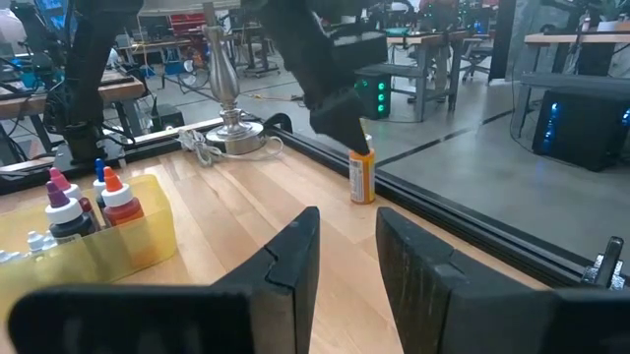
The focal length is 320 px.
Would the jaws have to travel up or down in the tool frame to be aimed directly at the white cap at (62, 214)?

down

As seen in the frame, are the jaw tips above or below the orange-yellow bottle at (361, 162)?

below

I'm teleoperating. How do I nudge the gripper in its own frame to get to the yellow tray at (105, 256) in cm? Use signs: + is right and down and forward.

-22.8, 13.8, 18.4

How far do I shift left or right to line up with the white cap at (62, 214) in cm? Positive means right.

-25.8

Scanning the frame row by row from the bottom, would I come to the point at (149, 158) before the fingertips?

no

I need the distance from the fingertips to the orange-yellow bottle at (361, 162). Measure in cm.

33.3

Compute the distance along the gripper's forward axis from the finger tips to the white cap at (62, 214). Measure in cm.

18.1

